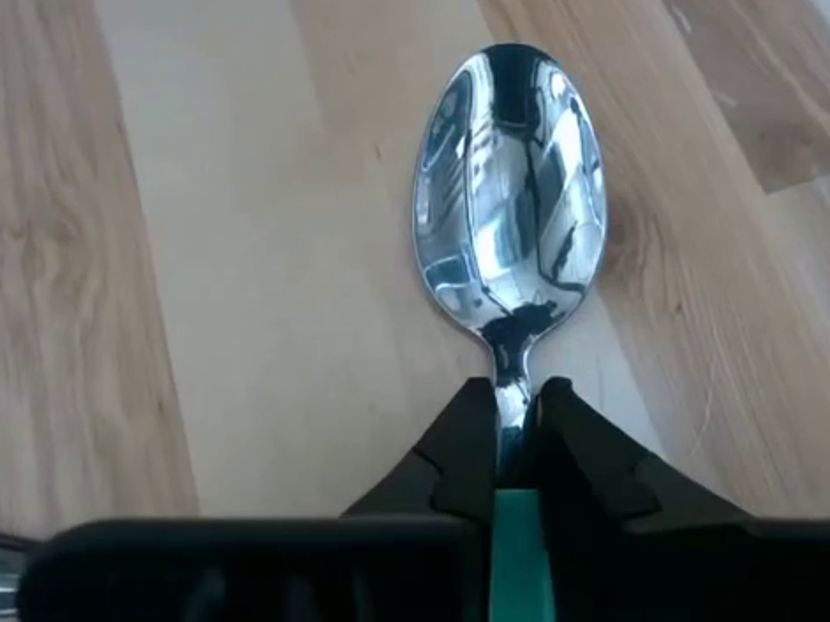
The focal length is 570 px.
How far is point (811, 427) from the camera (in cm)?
11.1
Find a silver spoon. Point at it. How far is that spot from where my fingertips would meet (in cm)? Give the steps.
Where the fingertips would meet: pixel (512, 405), depth ~ 10.9 cm
Silver spoon: pixel (508, 192), depth ~ 10.5 cm
Ahead = object depth - fingertip depth = 10.5 - 10.9 = -0.4 cm
Right of the fingertips ~ -0.1 cm
Down from the fingertips ~ -3.9 cm
Distance = sqrt(ahead**2 + right**2 + down**2) = sqrt((-0.4)**2 + (-0.1)**2 + (-3.9)**2) = 3.9 cm
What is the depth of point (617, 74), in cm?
12.8
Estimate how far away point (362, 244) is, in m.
0.116
